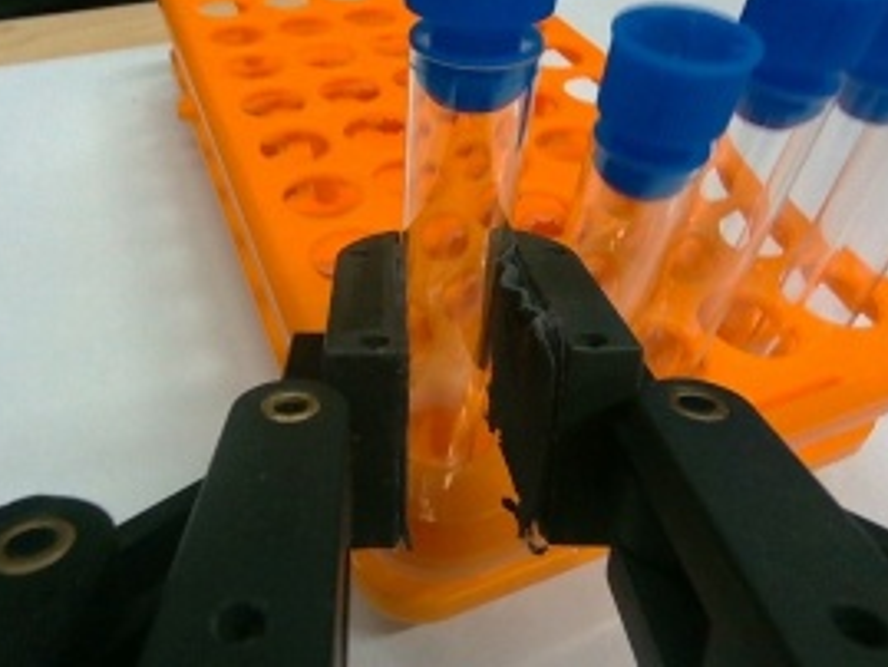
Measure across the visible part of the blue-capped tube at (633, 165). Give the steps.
Physical span: about 3.2 cm
Endpoints: (590, 268), (698, 12)
Span in the image = sqrt((698 - 590)^2 + (268 - 12)^2) = 278 px
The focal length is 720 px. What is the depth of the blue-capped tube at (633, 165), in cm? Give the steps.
Depth = focal length * physical span / span in the image = 720 * 3.2 / 278 = 8.3 cm
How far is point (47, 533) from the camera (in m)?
0.060
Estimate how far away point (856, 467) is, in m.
0.174
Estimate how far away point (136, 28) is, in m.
0.378
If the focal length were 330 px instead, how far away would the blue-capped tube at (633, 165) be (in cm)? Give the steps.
Depth = focal length * physical span / span in the image = 330 * 3.2 / 278 = 3.8 cm
